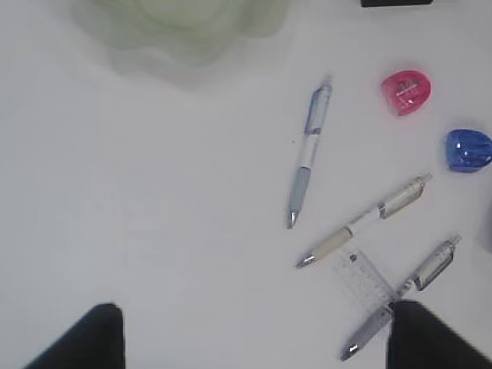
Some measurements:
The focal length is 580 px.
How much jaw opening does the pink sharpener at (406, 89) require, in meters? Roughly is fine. roughly 0.04 m
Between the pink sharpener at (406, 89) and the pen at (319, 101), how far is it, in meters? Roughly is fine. 0.08 m or so.
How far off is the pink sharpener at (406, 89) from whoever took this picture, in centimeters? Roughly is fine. 53 cm or so.
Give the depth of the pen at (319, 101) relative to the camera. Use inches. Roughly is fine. That's 21 in.
